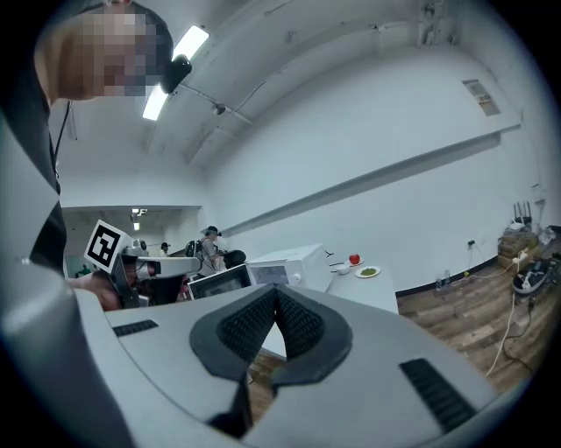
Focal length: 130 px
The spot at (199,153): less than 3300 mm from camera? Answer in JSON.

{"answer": true}

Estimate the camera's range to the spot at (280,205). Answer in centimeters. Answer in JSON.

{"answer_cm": 177.5}

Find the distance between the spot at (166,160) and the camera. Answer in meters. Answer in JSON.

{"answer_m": 2.132}

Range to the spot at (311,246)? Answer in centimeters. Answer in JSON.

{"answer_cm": 76.4}

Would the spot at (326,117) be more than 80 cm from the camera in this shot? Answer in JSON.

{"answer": true}

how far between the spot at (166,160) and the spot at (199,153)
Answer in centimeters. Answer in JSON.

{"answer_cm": 73.4}

